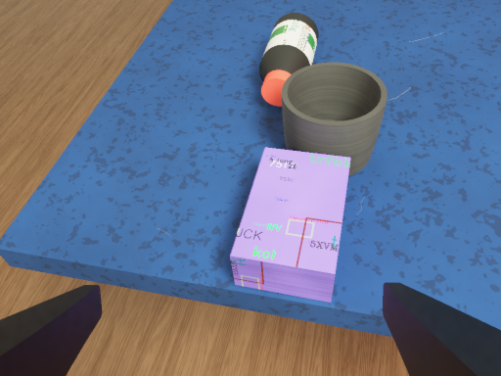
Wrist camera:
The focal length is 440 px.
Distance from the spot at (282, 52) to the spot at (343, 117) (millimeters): 82
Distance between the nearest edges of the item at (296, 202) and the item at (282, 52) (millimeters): 85
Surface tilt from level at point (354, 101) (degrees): 86
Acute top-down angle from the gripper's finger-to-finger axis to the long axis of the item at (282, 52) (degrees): 78
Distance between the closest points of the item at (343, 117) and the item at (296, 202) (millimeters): 6
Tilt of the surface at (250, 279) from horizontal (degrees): 90
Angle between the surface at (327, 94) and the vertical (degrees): 3
